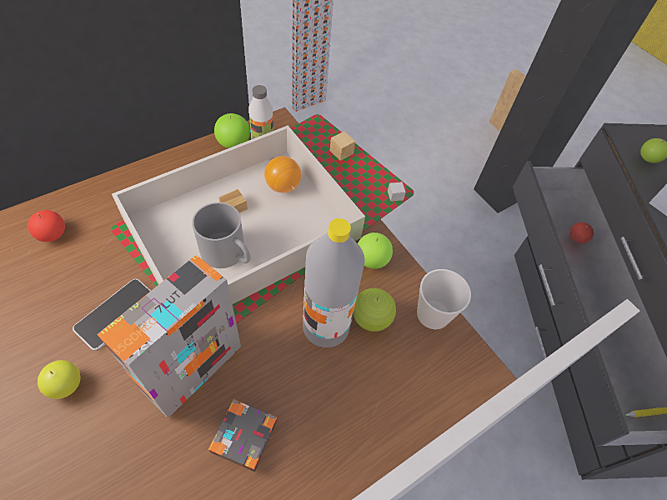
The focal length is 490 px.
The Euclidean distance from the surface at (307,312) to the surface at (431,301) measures twenty-seven centimetres.
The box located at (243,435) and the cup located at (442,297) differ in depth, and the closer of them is the box.
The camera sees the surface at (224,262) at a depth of ninety-six centimetres.
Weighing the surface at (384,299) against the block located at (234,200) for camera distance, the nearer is the surface at (384,299).
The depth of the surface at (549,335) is one hundred eighty centimetres.
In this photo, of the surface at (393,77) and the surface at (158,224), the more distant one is the surface at (393,77).
